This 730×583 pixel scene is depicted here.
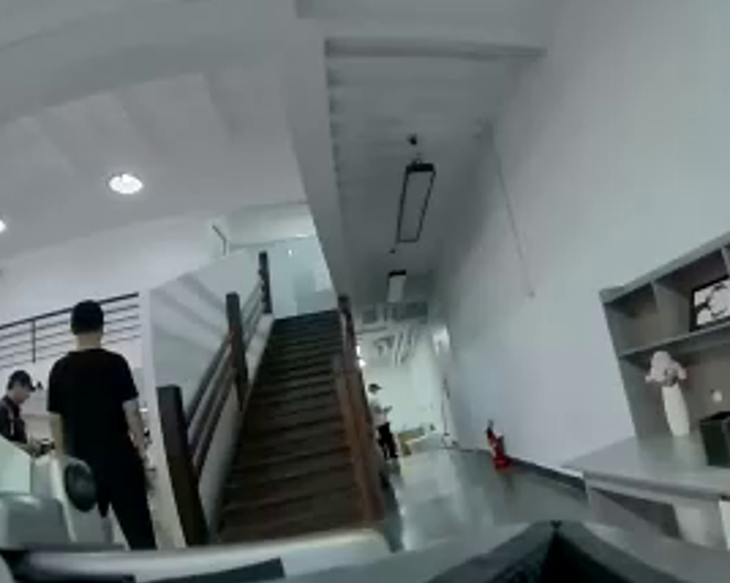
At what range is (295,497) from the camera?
3.342 meters

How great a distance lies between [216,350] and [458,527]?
10.931 feet

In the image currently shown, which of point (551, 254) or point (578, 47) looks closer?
point (578, 47)

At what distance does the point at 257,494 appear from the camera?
11.406 feet

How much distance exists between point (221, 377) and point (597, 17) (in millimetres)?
4513

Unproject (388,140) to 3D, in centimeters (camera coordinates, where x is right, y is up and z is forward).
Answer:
(11.7, 105.8, 293.9)

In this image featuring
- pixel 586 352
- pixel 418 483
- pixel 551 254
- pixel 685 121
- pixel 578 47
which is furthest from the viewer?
pixel 418 483

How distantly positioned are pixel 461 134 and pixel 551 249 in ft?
4.112

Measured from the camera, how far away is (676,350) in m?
1.092

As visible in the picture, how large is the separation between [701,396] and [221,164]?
3.520m

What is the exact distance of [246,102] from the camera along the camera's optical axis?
2.798 metres

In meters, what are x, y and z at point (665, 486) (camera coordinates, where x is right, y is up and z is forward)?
(0.679, -0.481, 0.730)

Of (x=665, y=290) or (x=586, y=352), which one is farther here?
(x=586, y=352)

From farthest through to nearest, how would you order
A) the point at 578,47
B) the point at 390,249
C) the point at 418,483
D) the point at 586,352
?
1. the point at 390,249
2. the point at 418,483
3. the point at 586,352
4. the point at 578,47

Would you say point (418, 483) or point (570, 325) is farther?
point (418, 483)

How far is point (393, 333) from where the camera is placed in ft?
17.359

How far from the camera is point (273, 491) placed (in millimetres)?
3458

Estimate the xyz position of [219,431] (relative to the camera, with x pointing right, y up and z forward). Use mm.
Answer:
(-1443, -1278, 4079)

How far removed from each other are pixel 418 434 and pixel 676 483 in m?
4.555

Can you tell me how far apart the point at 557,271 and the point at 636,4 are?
52.97 inches

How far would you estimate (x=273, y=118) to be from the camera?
297.2cm

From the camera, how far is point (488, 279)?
319.9 centimetres

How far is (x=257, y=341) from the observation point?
588.8cm
